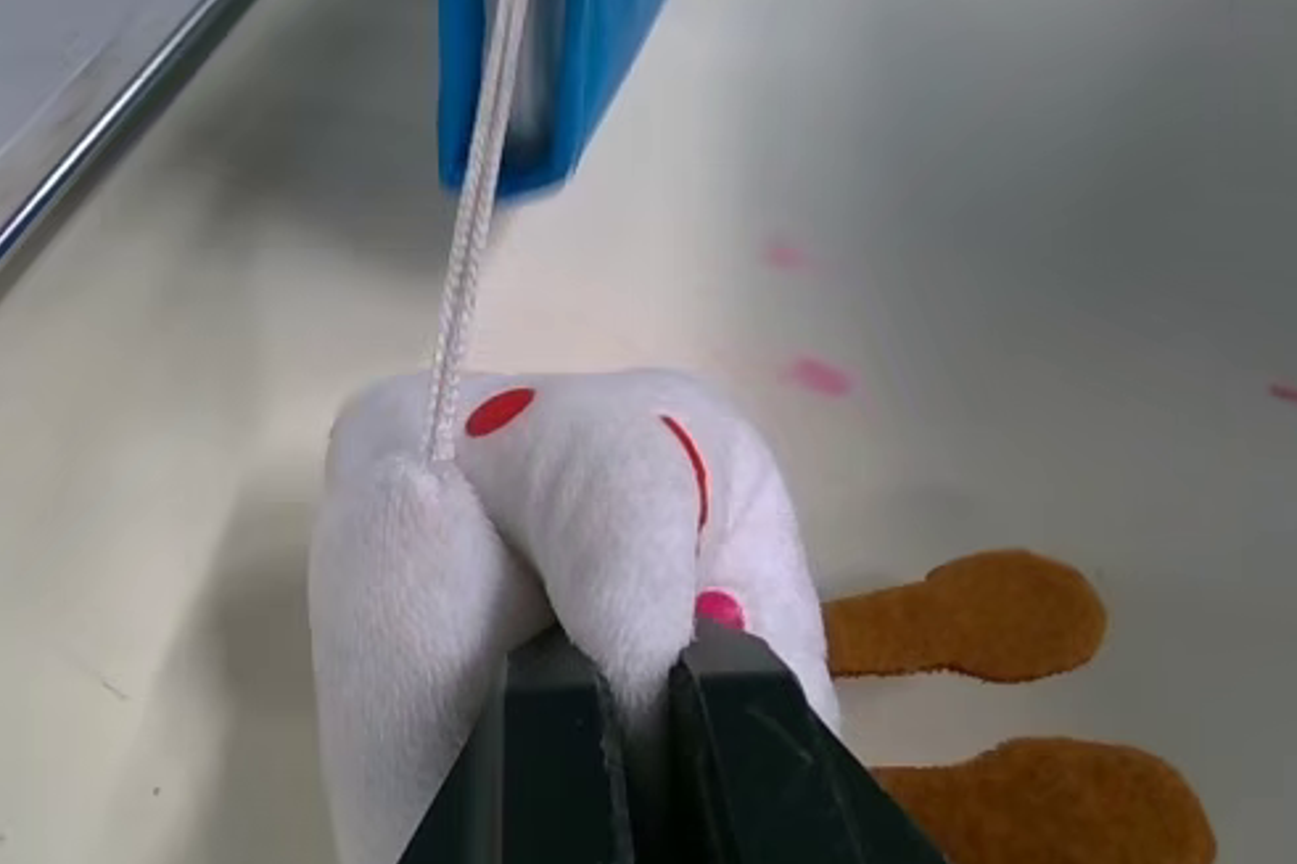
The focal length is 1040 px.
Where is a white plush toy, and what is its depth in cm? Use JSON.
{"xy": [566, 532], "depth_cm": 8.8}
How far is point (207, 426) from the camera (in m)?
0.149
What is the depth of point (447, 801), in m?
0.069
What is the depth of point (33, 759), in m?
0.120
